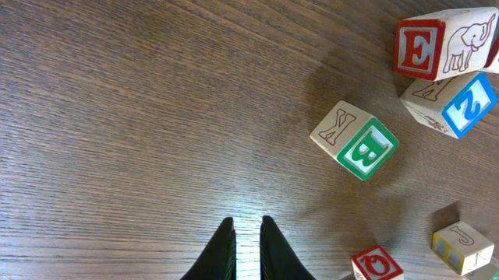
If someone said the blue-lettered block near (447, 103) is farther from the camera than the red-edged block near (375, 265), would they be right or wrong?
Answer:
Wrong.
If the camera's view of one object were obstructed by the other after lining them up, which would be getting obstructed, the blue-lettered block near (447, 103) or the red-edged block near (375, 265)?
Answer:
The red-edged block.
Assuming grippers parked at each side edge of the image and the closer one picks things up, will the right gripper pick up the red-edged block near (375, 265)?
Answer:
Yes.
Is the claim 'the red-edged block near (375, 265) is not on the left side of the photo' correct?
Answer:
Yes.
If this photo were cut into a left photo and a right photo, which one, left or right, would the red line drawing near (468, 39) mostly fit into?
Answer:
Right.
